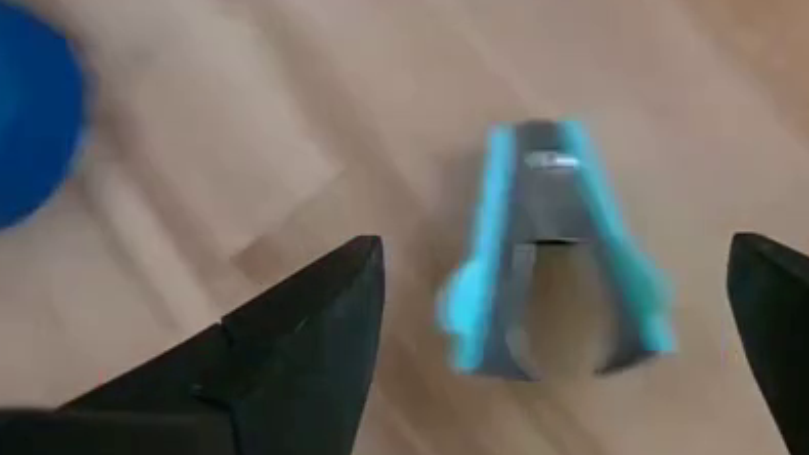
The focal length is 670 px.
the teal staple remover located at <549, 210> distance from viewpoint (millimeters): 135
